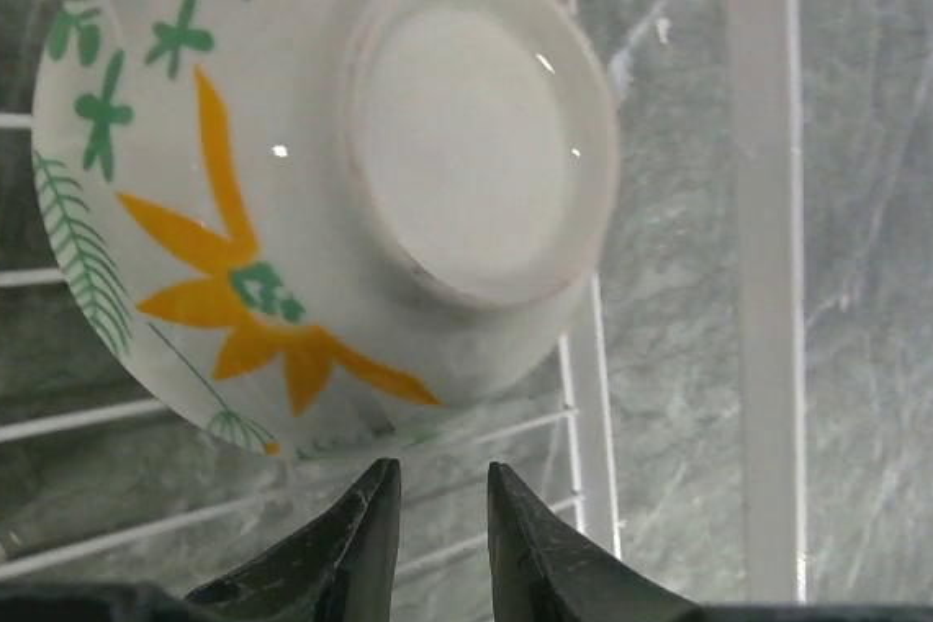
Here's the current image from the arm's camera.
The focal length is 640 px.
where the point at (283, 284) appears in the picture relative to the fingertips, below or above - above
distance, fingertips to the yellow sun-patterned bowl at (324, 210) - 7.6cm
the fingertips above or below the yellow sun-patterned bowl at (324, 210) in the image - below
